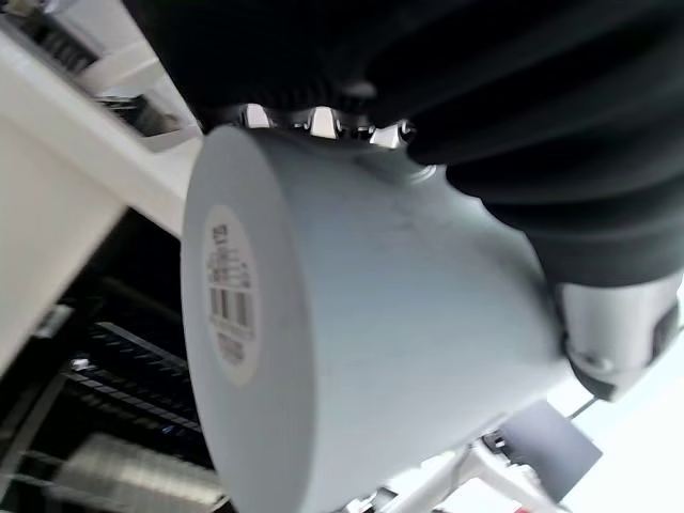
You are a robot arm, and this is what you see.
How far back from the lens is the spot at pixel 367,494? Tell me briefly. The spot at pixel 367,494 sits 76 millimetres from the camera.
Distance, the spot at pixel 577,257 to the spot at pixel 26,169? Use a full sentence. The spot at pixel 577,257 and the spot at pixel 26,169 are 468 millimetres apart.
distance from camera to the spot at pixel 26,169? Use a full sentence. In this image, the depth of the spot at pixel 26,169 is roughly 331 millimetres.
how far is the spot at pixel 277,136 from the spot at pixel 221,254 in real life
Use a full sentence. The straight-line distance between the spot at pixel 221,254 and the spot at pixel 277,136 is 36 millimetres.
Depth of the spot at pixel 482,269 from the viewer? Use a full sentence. The spot at pixel 482,269 lies at roughly 80 millimetres from the camera.
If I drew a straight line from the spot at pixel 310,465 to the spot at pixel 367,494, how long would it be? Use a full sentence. The distance of the spot at pixel 310,465 from the spot at pixel 367,494 is about 21 millimetres.
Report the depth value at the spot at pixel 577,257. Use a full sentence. Looking through the camera, the spot at pixel 577,257 is about 69 millimetres away.
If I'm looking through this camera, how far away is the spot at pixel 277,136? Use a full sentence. The spot at pixel 277,136 has a depth from the camera of 75 millimetres.
